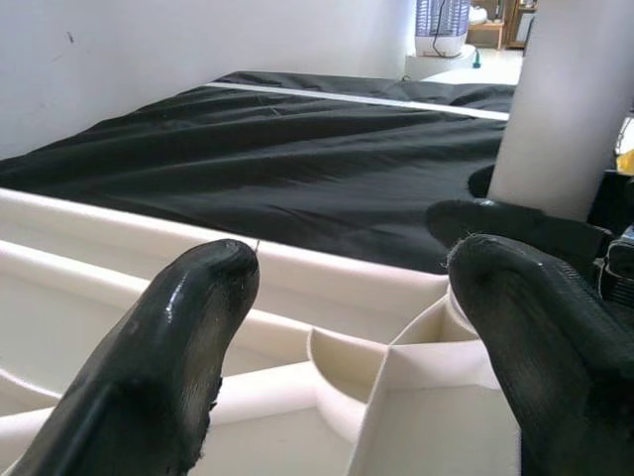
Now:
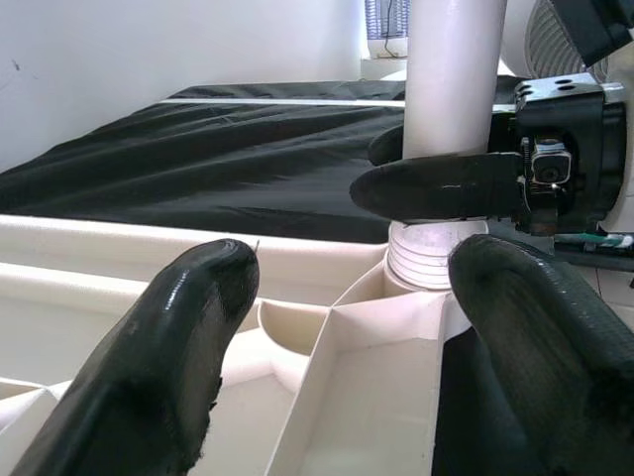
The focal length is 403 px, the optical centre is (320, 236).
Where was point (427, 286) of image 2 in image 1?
hidden
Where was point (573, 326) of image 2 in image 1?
on the gripper
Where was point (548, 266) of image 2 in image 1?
on the gripper
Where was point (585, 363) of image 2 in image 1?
on the gripper
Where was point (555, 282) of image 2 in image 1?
on the gripper
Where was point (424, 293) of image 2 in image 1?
hidden
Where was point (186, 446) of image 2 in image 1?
on the gripper
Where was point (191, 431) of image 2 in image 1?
on the gripper
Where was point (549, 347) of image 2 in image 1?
on the gripper
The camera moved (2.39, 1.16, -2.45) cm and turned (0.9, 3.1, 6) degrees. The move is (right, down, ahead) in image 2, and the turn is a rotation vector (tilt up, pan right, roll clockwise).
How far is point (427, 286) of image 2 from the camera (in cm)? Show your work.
Match in image 1: hidden, so can't triangulate
Depth by eye ≈ 17.8 cm
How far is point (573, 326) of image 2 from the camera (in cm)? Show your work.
Match in image 1: it moves with the camera, so can't triangulate
Depth by eye ≈ 6.1 cm
